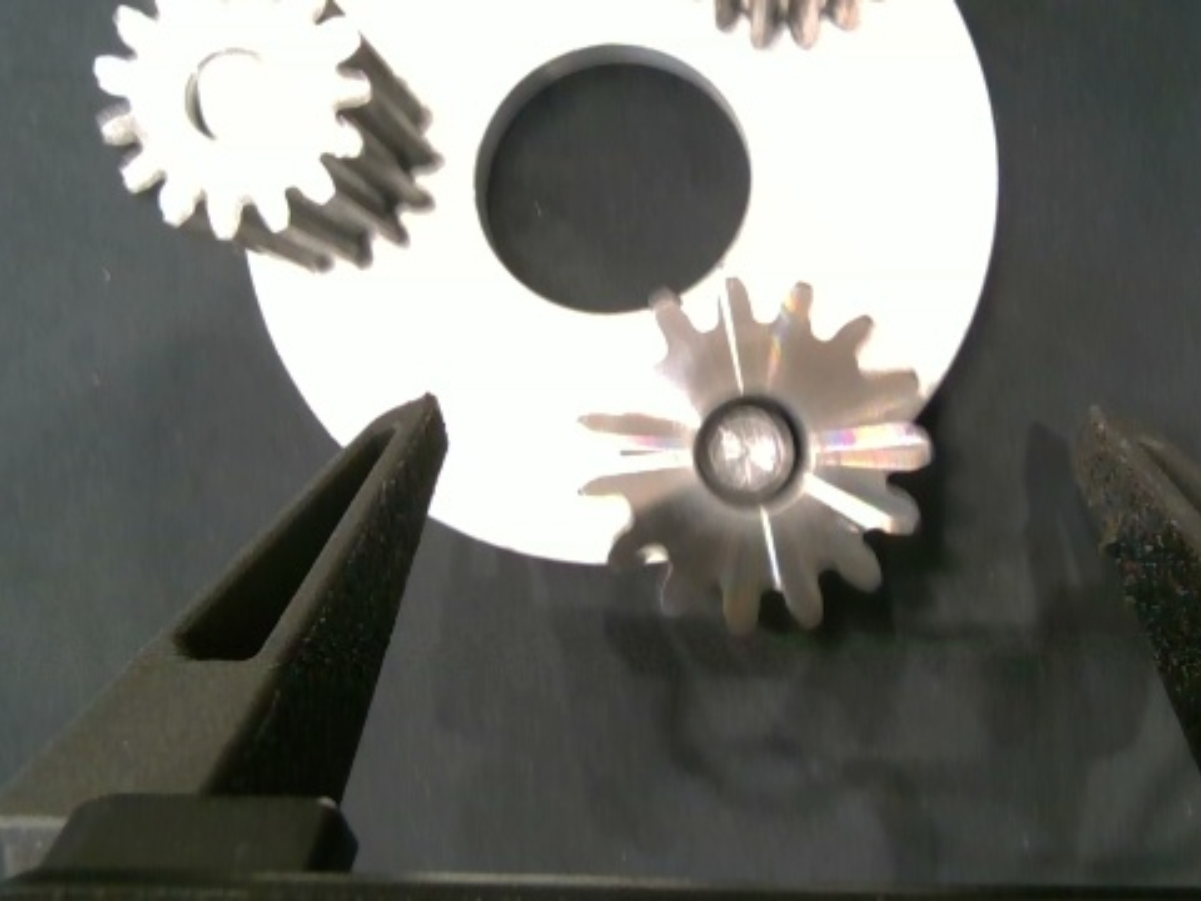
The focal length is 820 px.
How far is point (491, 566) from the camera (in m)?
0.155
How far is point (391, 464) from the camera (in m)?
0.105
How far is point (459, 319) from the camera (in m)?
0.146
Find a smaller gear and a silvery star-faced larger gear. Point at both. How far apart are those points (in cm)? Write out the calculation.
Smaller gear: pixel (268, 116), depth ≈ 12.0 cm
Silvery star-faced larger gear: pixel (751, 476), depth ≈ 11.2 cm
Gap across the image ≈ 8.9 cm
Depth gap = 12.0 - 11.2 = 0.8 cm
Straight-line distance = sqrt(gap across the image^2 + depth gap^2) = sqrt(8.9^2 + 0.8^2) = 8.9 cm
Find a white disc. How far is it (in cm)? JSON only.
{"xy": [861, 116], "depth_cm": 14.5}
